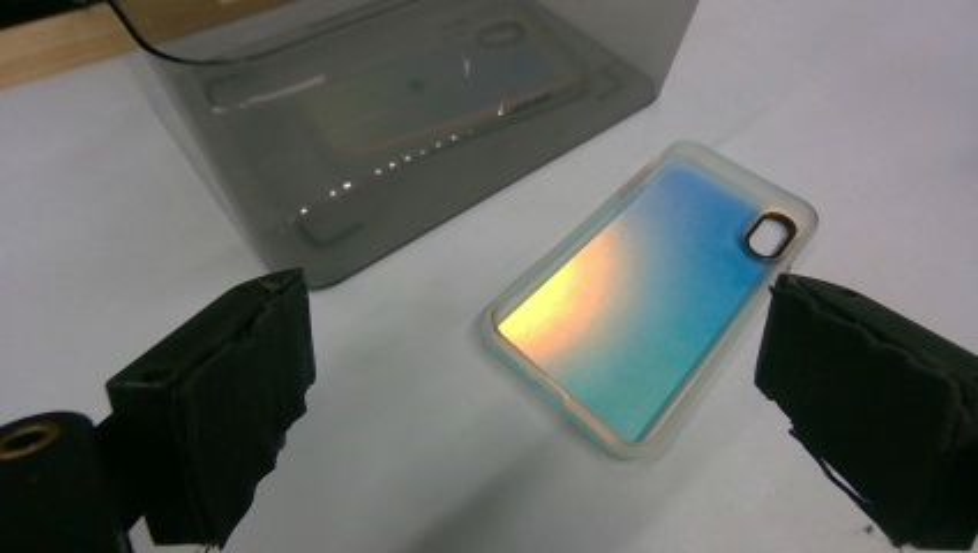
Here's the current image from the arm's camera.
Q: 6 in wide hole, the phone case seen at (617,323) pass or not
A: yep
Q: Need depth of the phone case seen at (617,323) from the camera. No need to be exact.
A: That's 19 cm.
